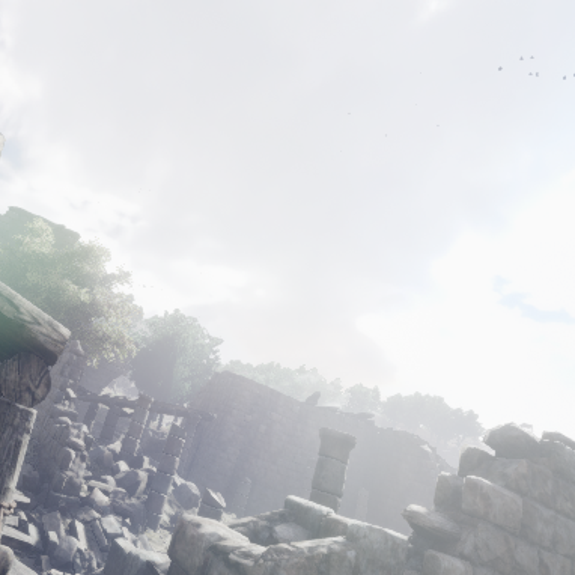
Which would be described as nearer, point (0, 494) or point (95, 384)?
point (0, 494)

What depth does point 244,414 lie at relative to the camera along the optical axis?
83.5ft

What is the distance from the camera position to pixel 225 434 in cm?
2471

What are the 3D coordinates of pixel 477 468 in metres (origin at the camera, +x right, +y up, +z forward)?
(2.20, -2.17, 6.32)

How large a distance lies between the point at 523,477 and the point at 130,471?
11986mm

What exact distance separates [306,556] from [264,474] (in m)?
23.6

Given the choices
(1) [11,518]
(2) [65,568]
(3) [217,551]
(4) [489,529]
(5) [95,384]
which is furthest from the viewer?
(5) [95,384]

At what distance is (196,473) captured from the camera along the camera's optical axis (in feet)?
81.4

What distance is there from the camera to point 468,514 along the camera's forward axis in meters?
5.46

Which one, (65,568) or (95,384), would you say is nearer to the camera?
(65,568)

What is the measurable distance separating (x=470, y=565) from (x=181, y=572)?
284 centimetres

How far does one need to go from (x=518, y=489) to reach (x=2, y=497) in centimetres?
552

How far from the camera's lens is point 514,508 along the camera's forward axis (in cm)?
573

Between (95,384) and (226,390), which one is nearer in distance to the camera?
(226,390)

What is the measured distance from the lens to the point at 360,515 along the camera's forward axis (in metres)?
25.5

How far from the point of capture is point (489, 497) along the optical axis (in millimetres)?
5527

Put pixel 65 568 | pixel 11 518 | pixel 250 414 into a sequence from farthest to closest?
pixel 250 414 → pixel 65 568 → pixel 11 518

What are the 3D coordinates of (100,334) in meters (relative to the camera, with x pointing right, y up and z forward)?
(-8.01, -2.01, 19.39)

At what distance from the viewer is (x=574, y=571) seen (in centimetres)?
616

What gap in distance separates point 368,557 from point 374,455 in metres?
27.5

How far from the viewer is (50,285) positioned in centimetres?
1715

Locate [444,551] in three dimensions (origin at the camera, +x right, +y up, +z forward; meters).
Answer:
(1.52, -2.68, 5.33)

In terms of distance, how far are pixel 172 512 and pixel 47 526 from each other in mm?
5905
